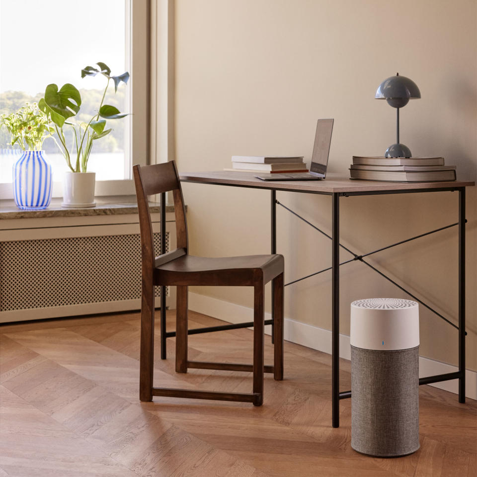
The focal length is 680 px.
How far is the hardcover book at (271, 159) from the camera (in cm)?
259.6
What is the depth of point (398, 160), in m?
2.176
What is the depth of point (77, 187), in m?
3.438
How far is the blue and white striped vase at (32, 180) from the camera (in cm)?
330.9
